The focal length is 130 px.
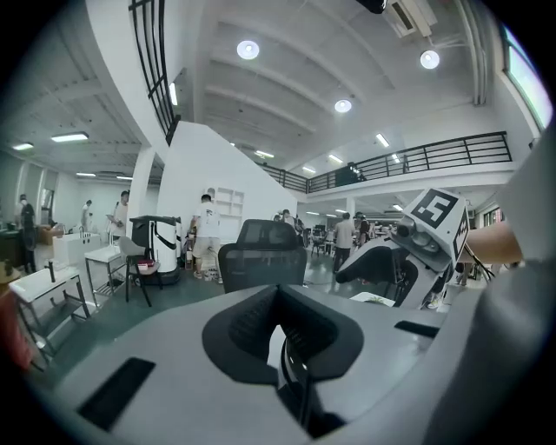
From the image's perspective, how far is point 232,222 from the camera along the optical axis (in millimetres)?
3569

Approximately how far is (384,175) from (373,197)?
40.07 inches

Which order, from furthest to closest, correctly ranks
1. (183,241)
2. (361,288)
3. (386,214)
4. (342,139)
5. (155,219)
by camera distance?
(386,214) > (342,139) > (183,241) > (361,288) > (155,219)

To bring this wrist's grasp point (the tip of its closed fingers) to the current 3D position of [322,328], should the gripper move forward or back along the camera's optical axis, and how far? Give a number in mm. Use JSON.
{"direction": "back", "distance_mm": 31}

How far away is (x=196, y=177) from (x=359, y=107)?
7138 millimetres

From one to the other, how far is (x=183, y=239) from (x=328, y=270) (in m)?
4.36

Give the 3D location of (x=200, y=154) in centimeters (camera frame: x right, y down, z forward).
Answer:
(-214.4, -183.1, 321.9)

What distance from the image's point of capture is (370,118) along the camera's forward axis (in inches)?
168.71

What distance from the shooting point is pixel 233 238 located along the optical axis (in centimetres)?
357.5

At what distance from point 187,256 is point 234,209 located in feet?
5.64

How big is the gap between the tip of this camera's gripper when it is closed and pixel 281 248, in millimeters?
659

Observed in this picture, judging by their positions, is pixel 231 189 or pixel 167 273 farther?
pixel 231 189

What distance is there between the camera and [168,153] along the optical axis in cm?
284.1

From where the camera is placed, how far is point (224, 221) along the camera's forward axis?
3.46 m

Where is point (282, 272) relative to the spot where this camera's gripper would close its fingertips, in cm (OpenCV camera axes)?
(3.1, 26.3, 63.4)

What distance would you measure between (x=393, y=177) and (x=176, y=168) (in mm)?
6633

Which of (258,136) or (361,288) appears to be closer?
(361,288)

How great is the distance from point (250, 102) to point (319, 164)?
6.14 m

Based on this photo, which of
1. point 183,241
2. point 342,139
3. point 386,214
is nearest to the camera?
point 183,241

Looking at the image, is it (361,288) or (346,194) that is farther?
(346,194)

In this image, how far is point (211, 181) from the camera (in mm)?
3370

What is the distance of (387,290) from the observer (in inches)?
74.08

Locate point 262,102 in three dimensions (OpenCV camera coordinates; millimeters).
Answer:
(-620, -5417, 4972)

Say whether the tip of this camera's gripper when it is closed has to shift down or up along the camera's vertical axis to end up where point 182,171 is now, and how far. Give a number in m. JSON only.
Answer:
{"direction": "up", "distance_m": 1.337}

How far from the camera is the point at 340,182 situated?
5699mm

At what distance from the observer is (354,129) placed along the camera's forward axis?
5.08 metres

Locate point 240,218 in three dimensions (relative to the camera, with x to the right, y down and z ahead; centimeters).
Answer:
(-102.4, -0.8, 368.5)
